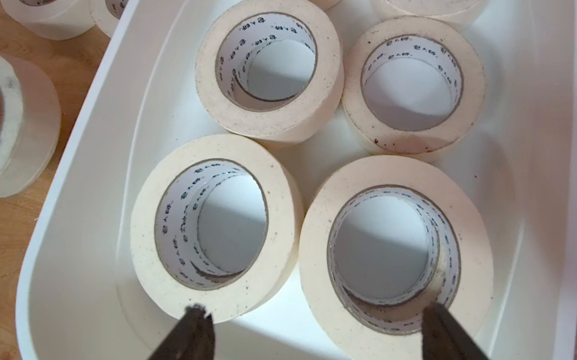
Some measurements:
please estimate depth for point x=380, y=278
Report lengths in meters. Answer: Estimated at 0.297 m.
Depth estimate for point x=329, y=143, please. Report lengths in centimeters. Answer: Around 32.6 cm.
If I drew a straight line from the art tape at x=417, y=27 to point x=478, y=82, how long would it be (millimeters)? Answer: Roughly 67 mm.
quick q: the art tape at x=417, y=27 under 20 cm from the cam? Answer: No
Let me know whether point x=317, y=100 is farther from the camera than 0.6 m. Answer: No
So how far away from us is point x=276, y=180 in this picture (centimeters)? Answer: Depth: 25.4 cm.
